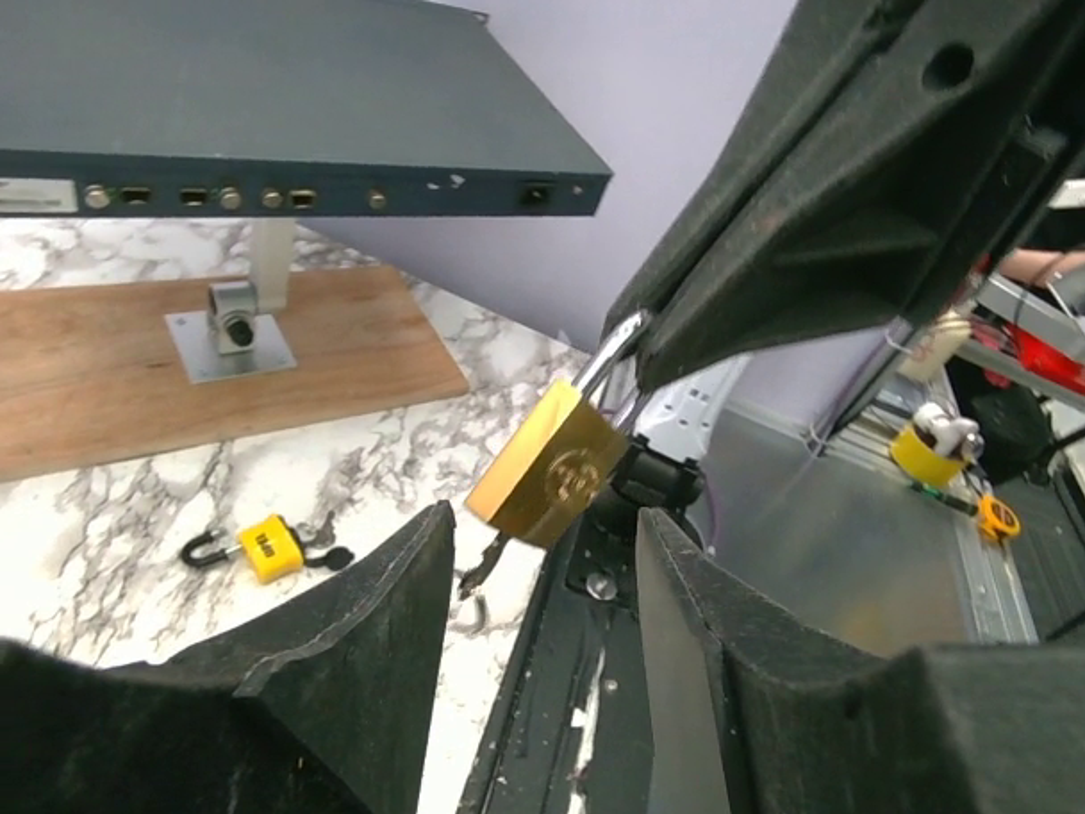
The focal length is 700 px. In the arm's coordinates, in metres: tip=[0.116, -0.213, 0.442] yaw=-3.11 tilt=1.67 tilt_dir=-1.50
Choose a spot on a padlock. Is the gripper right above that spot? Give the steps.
Padlock: pixel (541, 482)
Going straight down, the gripper lands at: (545, 525)
Error right in the image ≈ -0.005 m
Error up in the image ≈ 0.000 m
Image right, in the arm's axes = (cos(yaw), sin(yaw)) = (cos(-3.11), sin(-3.11)) = (-1.000, -0.032)
Image up, in the arm's axes = (-sin(yaw), cos(yaw)) = (0.032, -1.000)
Move = error right · image right + error up · image up = -0.005 · (-1.000, -0.032) + 0.000 · (0.032, -1.000) = (0.005, 0.000) m
Goal = tip + move = (0.116, -0.213) + (0.005, 0.000) = (0.121, -0.213) m
Distance to move = √(0.005² + 0.000²) = 0.005 m
Lined up (within 0.02 m)? 0.005 < 0.02, so yes
